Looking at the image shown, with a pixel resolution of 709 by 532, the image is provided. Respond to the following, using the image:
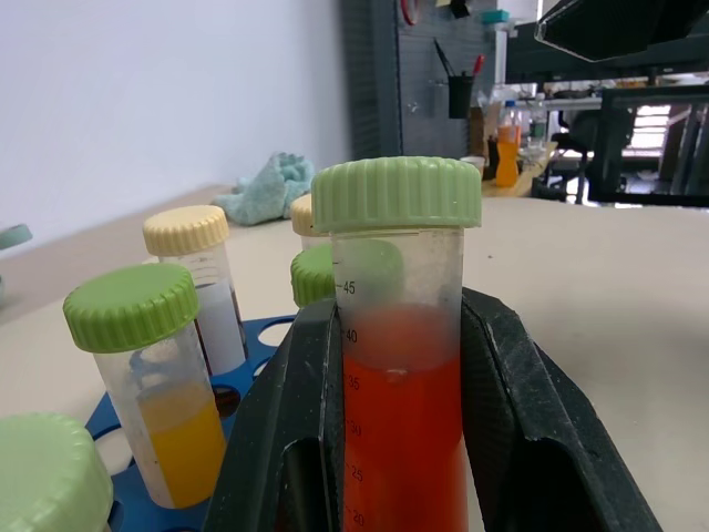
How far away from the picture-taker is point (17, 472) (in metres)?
0.066

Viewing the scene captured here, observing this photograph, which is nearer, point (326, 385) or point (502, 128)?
point (326, 385)

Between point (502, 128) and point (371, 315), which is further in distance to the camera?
point (502, 128)

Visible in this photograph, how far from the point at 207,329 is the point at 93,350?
0.079 metres

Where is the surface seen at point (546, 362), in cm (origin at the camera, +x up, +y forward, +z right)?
(-1.5, 6.8, 3.0)

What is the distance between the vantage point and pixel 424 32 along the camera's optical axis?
1096 millimetres

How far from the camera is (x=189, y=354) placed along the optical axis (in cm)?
12.7

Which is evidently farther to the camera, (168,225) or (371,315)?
(168,225)

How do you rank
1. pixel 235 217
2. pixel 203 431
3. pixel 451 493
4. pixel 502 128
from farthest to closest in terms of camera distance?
pixel 502 128 > pixel 235 217 > pixel 203 431 > pixel 451 493

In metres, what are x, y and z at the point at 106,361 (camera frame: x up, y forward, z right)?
(-0.026, 0.119, -0.068)

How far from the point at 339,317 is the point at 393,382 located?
0.054 feet

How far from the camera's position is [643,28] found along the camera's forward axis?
0.152 meters

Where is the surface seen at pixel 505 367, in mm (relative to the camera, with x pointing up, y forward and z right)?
(-15, 66, 23)

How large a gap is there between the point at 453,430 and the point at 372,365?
0.021 metres

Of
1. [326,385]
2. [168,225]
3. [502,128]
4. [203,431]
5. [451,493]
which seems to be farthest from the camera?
[502,128]

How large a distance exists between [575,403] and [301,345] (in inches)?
1.67

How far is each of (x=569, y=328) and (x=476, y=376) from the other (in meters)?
0.254

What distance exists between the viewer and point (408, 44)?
1.032m

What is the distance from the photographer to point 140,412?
129 mm

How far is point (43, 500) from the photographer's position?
2.38 inches

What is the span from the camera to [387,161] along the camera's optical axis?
0.072 m

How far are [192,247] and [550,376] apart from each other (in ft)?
0.490

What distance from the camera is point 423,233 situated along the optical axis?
7.5cm
